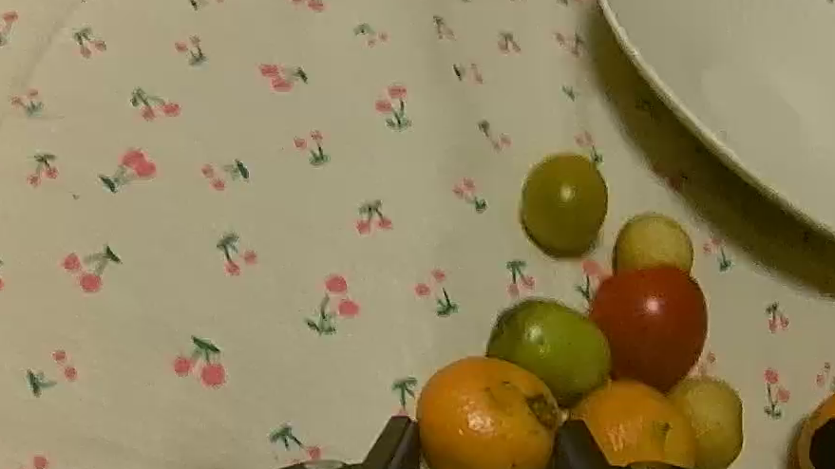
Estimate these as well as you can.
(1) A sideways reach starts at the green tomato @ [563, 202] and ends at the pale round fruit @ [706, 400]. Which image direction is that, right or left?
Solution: Right
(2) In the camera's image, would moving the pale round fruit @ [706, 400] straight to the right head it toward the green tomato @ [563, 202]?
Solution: No
